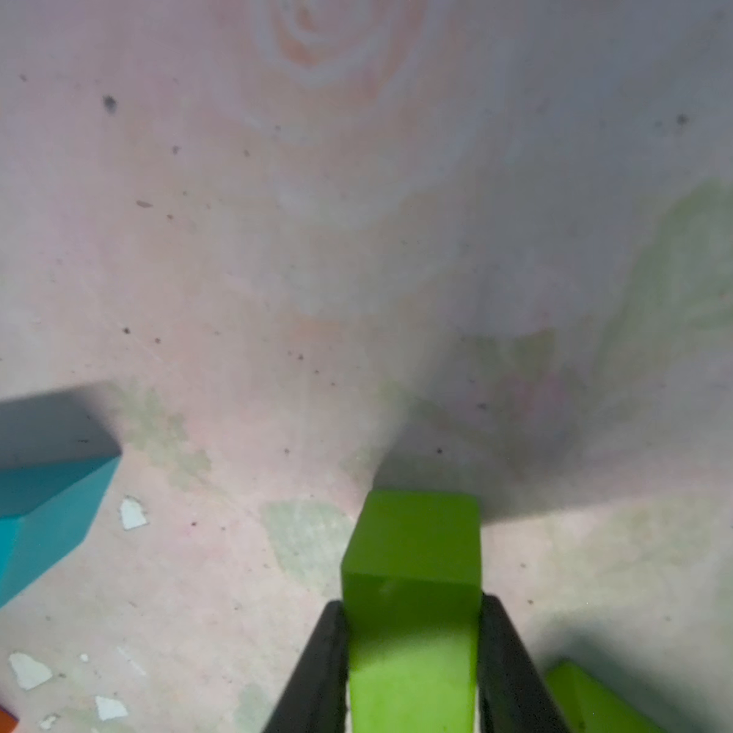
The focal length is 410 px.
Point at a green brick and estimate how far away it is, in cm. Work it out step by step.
Position in the image: (412, 566)
Edges: (345, 611), (478, 611)
Span in pixels = 478 - 345 = 133 px
Actual span ~ 2.7 cm
Depth = focal length * actual span / span in pixels = 410 * 2.7 / 133 = 8.3 cm
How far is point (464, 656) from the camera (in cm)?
8.6
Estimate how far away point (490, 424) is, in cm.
10.5
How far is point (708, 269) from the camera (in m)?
0.09
